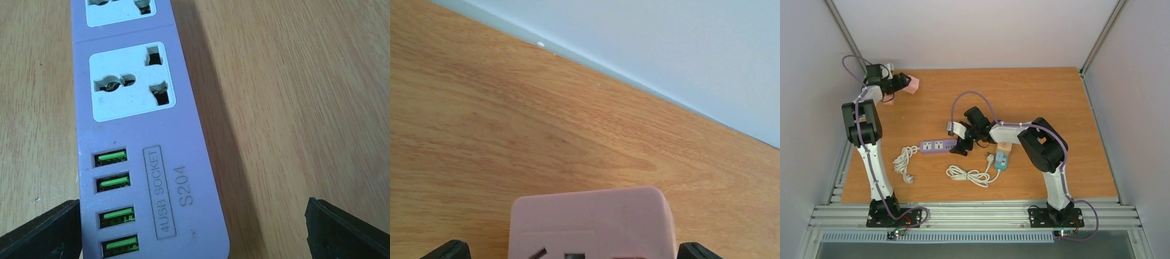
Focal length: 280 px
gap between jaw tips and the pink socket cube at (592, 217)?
1.9 cm

